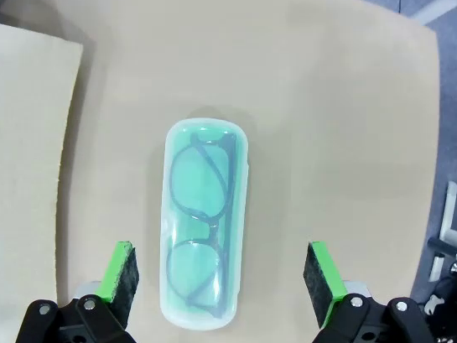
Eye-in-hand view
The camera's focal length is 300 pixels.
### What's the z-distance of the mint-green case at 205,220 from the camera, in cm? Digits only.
21.9

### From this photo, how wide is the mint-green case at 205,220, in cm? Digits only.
6.5

